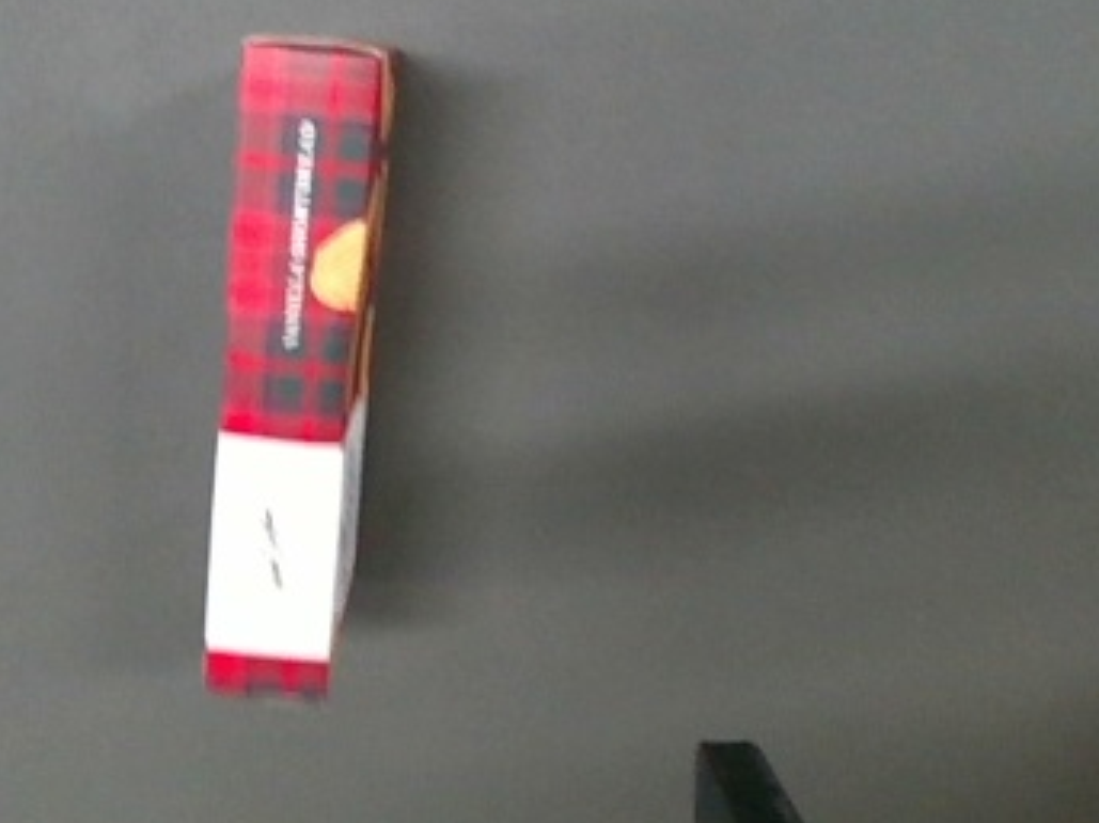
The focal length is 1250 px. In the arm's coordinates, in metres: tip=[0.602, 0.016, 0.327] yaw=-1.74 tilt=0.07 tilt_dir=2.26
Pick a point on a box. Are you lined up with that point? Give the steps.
Box: pixel (312, 97)
Spot straight below the gripper: (416, 309)
Offset right in the picture ≈ -0.026 m
Offset up in the picture ≈ 0.082 m
Picture right, in the arm's axes = (cos(yaw), sin(yaw)) = (cos(-1.74), sin(-1.74)) = (-0.168, -0.986)
Picture up, in the arm's axes = (-sin(yaw), cos(yaw)) = (0.986, -0.168)
Move = offset right × picture right + offset up × picture up = -0.026 × (-0.168, -0.986) + 0.082 × (0.986, -0.168) = (0.085, 0.012) m
Goal = tip + move = (0.602, 0.016) + (0.085, 0.012) = (0.687, 0.028) m
Distance to move = √(0.085² + 0.012²) = 0.086 m
Lined up (within 0.02 m)? 0.086 ≥ 0.02, so no
